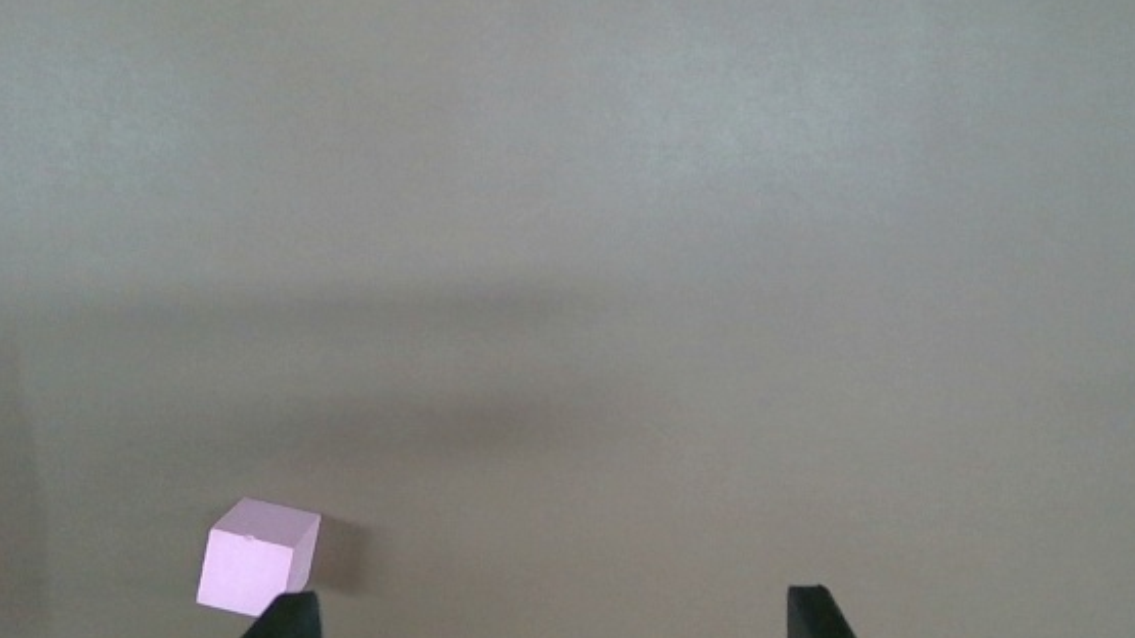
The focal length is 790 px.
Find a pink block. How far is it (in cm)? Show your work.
Location: (262, 542)
Opposite edges: (247, 614), (269, 504)
Apparent size = √((269 − 247)² + (614 − 504)²) = 112 px
True size ≈ 8.2 cm
Depth = focal length × true size / apparent size = 790 × 8.2 / 112 = 57.8 cm
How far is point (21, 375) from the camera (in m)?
0.609
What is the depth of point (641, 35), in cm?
56.4
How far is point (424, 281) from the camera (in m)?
0.595
